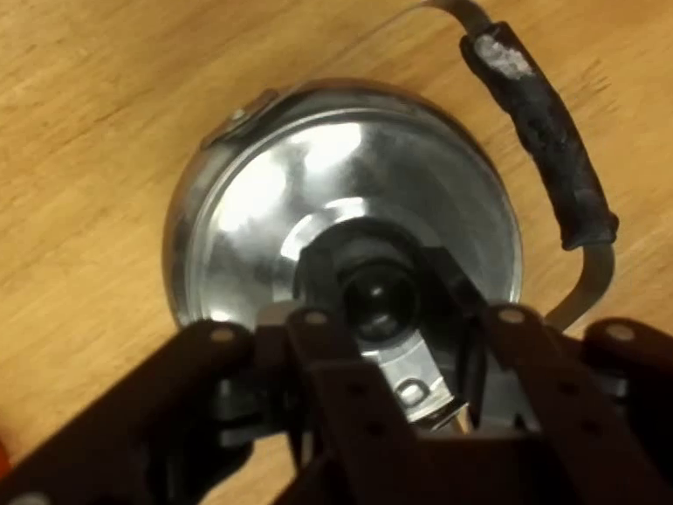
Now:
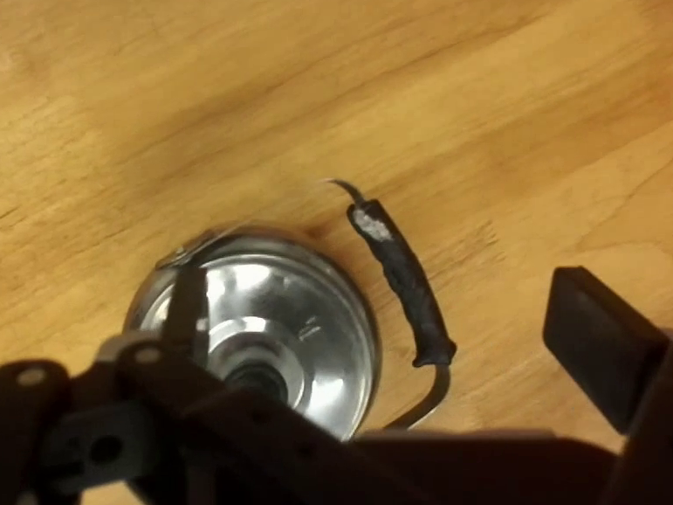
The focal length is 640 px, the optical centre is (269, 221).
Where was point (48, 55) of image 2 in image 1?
out of view
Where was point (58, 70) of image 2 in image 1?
out of view
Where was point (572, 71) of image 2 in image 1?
out of view
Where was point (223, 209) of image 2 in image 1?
[250, 70]
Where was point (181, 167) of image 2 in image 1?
[190, 16]
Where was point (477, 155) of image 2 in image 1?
out of view
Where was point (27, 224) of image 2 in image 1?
out of view
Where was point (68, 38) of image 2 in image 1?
out of view
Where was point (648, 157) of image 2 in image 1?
out of view
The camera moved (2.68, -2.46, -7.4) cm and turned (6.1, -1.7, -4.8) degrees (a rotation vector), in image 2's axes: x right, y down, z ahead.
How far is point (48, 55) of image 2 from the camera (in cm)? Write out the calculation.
Match in image 1: out of view, so can't triangulate
Depth: about 30.8 cm
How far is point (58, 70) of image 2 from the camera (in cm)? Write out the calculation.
Match in image 1: out of view, so can't triangulate
Depth: about 30.9 cm
